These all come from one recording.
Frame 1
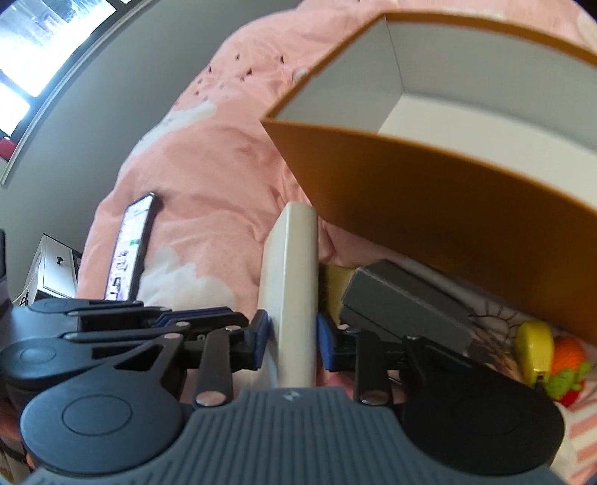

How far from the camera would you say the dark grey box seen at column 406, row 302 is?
13.0 cm

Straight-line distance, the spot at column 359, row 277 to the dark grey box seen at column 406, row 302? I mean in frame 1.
2.7 cm

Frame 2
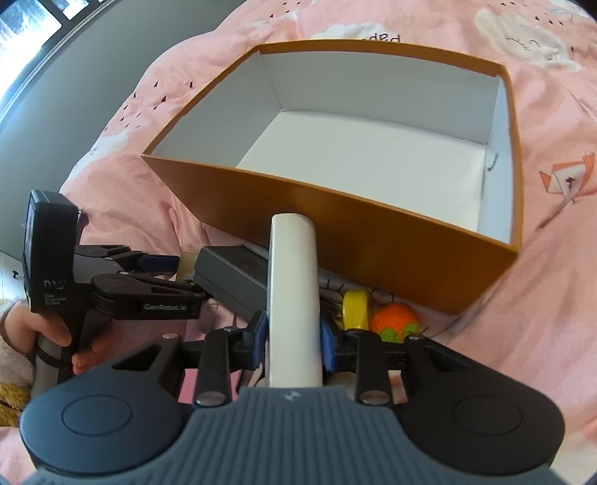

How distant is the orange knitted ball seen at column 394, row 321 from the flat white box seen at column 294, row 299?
11.9 cm

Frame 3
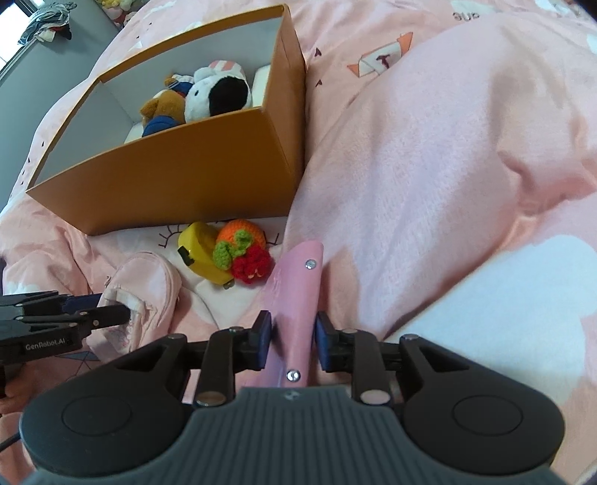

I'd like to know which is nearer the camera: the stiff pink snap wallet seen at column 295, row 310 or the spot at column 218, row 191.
the stiff pink snap wallet seen at column 295, row 310

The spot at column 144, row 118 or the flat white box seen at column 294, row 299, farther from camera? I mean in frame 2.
the spot at column 144, row 118

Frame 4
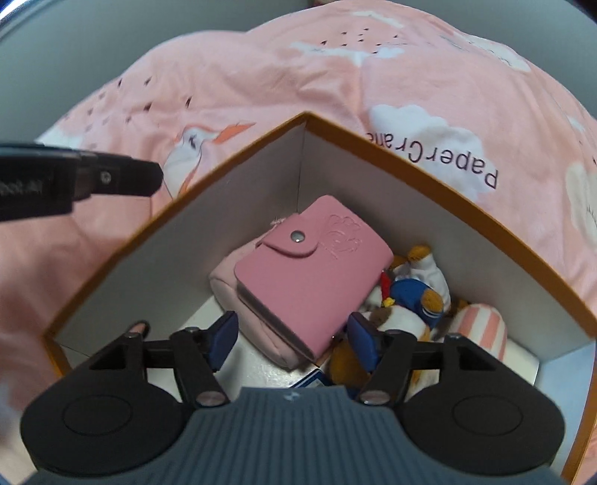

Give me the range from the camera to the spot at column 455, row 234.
16.8 cm

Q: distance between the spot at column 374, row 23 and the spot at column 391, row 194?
67.8 cm

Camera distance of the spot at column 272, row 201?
22.1 cm

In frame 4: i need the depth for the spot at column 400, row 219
19.3 cm

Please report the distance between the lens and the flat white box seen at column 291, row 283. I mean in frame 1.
13.2 cm

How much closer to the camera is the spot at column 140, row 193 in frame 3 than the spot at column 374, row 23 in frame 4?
31.2 cm

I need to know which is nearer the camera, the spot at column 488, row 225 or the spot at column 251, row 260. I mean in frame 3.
the spot at column 488, row 225

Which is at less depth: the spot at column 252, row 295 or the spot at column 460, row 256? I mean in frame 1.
the spot at column 460, row 256

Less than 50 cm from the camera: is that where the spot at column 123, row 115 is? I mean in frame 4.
yes

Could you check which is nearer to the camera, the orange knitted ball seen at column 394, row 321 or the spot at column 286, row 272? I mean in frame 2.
the spot at column 286, row 272

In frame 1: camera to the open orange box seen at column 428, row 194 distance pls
12.5 cm

